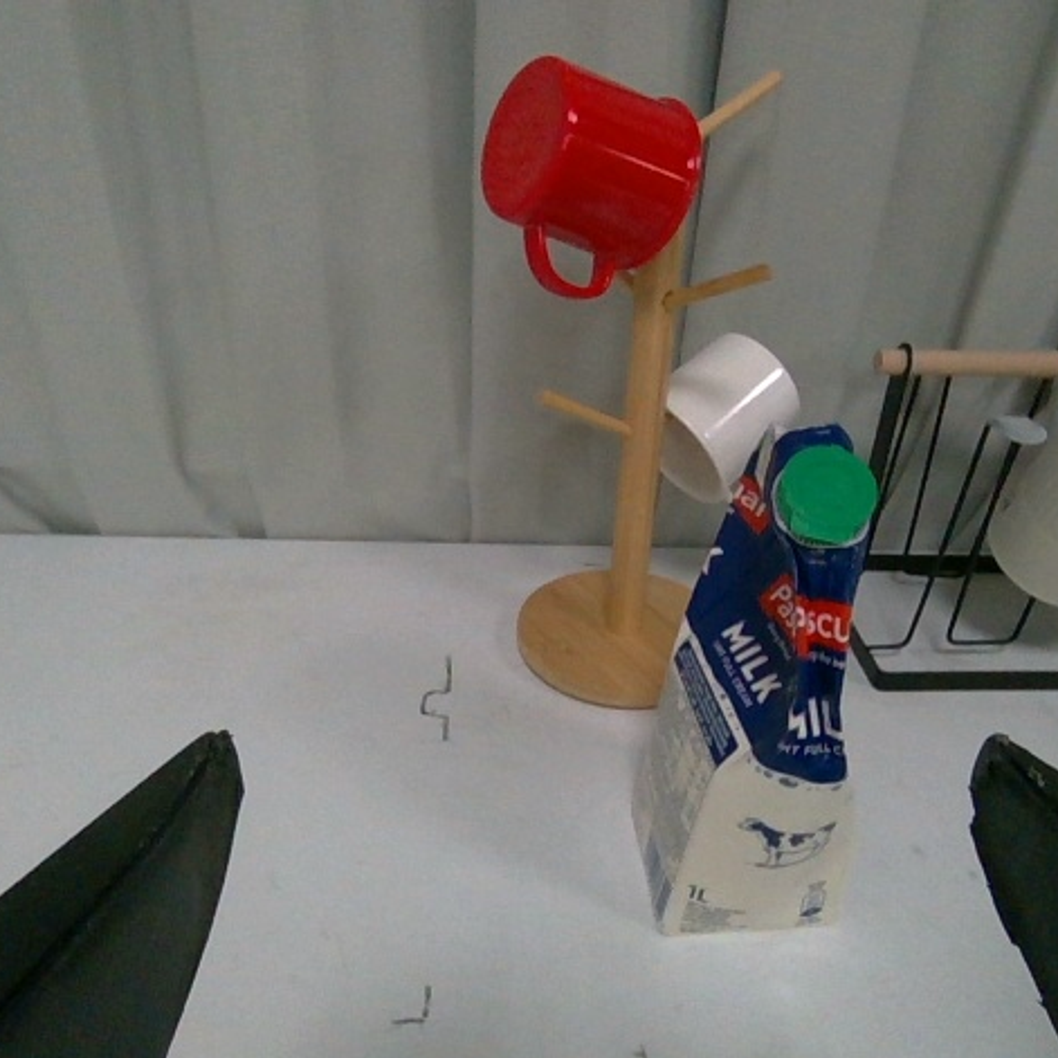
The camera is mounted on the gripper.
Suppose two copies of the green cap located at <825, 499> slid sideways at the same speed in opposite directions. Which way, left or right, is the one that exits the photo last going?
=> Left
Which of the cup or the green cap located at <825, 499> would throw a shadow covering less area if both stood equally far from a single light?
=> The green cap
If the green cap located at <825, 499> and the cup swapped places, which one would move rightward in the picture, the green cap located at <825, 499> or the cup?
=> The cup
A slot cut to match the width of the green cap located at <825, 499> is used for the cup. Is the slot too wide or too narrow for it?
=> Too narrow
